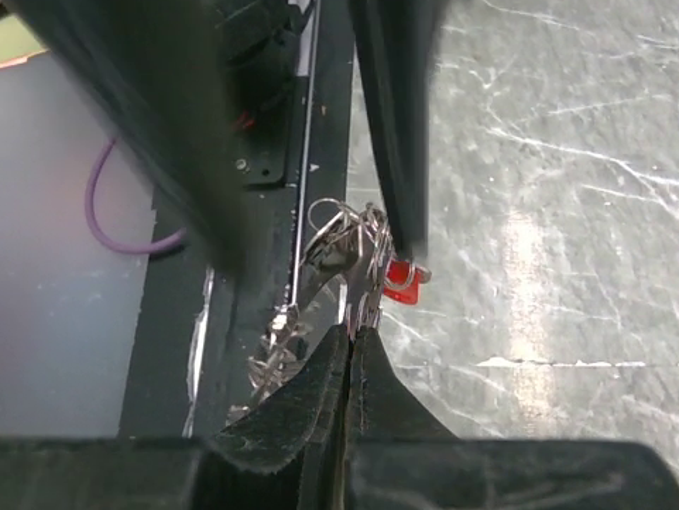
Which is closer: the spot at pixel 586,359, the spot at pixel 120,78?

The spot at pixel 120,78 sits closer.

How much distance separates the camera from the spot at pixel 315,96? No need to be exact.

Looks like 50 cm.

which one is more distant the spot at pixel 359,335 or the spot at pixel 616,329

The spot at pixel 616,329, I'd say.

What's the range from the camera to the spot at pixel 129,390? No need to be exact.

That's 41 cm.

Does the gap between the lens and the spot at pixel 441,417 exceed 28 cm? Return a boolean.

True

